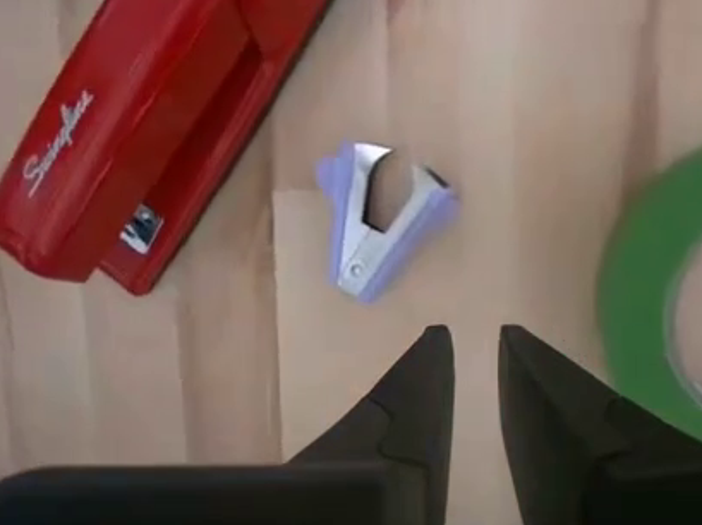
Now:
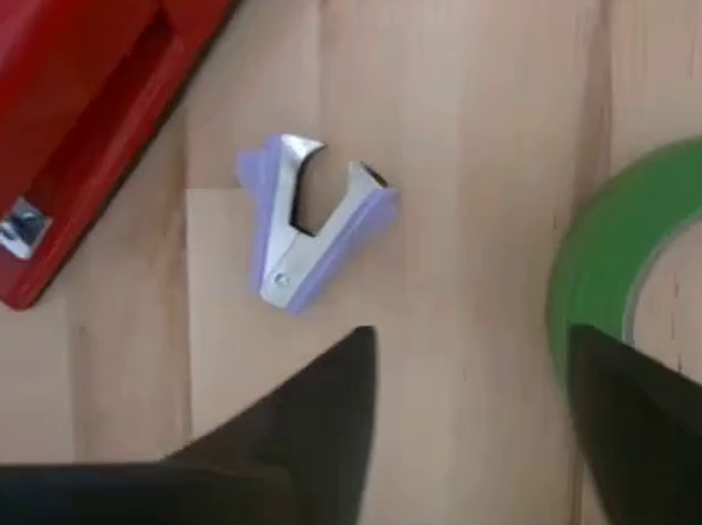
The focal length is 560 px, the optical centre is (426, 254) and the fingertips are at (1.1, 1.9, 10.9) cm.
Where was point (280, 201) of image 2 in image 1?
[354, 201]
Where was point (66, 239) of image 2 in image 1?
[175, 236]
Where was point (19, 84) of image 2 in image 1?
[144, 112]
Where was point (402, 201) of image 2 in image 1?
[463, 198]
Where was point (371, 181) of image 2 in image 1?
[434, 183]
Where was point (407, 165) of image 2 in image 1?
[467, 165]
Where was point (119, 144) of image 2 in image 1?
[218, 155]
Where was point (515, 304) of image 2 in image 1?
[567, 294]
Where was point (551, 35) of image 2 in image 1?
[601, 37]
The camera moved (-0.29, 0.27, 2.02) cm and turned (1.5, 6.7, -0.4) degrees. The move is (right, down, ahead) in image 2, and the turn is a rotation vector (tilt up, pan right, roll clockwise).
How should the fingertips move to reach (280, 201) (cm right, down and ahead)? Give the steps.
In image 1: (354, 201)
Lens distortion: small
With the camera's turn undone = (354, 201) rotated by (-1.5, -6.7, 0.4) degrees = (287, 214)
Shift in y = 214 - 201 = 13 px
Pixels from centre = 214 - 254 = -40 px
Depth = (focal length * move down - pixels from centre * move ahead) / shift = (560 * 0.27 - (-40) * 2.02) / 13 = (151.2 - (-80.8)) / 13 = 232 / 13 = 17.8 cm
Right of the camera = (x - centre x) * depth / focal length = (280 - 426) * 17.8 / 560 = -4.6 cm
Down from the camera = (y - centre y) * depth / focal length = (201 - 254) * 17.8 / 560 = -1.7 cm
Offset = (right, down, depth) - fingertips = (-4.6, -1.7, 17.8) - (1.1, 1.9, 10.9) = (-5.7, -3.6, 6.9) cm
Between the fingers? no
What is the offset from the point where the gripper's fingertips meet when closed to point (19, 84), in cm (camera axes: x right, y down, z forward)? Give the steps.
In image 1: (144, 112)
Lens distortion: small
With the camera's turn undone = (144, 112) rotated by (-1.5, -6.7, 0.4) degrees = (60, 116)
Shift in x = 60 - 19 = 41 px
Pixels from centre = 60 - 426 = -366 px
Depth = (focal length * move right - pixels from centre * move ahead) / shift = (560 * (-0.29) - (-366) * 2.02) / 41 = (-162.4 - (-739.32)) / 41 = 576.92 / 41 = 14.1 cm
Right of the camera: about -10.4 cm
Down from the camera: about -4.3 cm
Offset = (right, down, depth) - fingertips = (-10.4, -4.3, 14.1) - (1.1, 1.9, 10.9) = (-11.5, -6.2, 3.2) cm
Between the fingers? no
